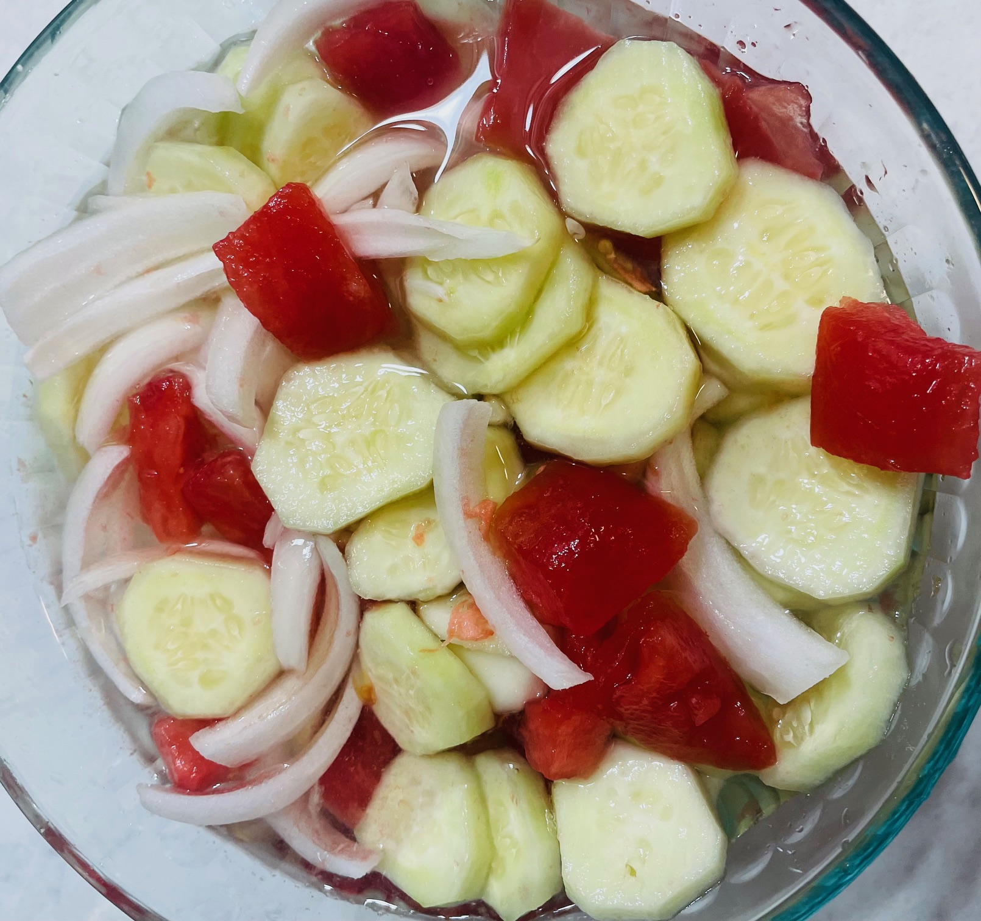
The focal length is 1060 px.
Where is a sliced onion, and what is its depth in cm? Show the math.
Position in the image: (478, 551)
Opposite edges: (440, 410), (551, 686)
Size in pixels = √((551 - 440)² + (686 - 410)²) = 297 px
Real size ≈ 6.2 cm
Distance from the camera = focal length · real size / size in pixels = 1060 · 6.2 / 297 = 22.1 cm
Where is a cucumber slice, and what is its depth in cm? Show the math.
Position in the image: (767, 276)
Opposite edges: (718, 370), (816, 183)
Size in pixels = √((816 - 718)² + (370 - 183)²) = 211 px
Real size ≈ 4.3 cm
Distance from the camera = focal length · real size / size in pixels = 1060 · 4.3 / 211 = 21.6 cm
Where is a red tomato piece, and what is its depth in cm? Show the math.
Position in the image: (587, 543)
Opposite edges: (493, 543), (693, 535)
Size in pixels = √((693 - 493)² + (543 - 535)²) = 200 px
Real size ≈ 4.0 cm
Distance from the camera = focal length · real size / size in pixels = 1060 · 4.0 / 200 = 21.2 cm
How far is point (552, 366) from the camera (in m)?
0.225
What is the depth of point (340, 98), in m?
0.244
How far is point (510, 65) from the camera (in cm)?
23.7
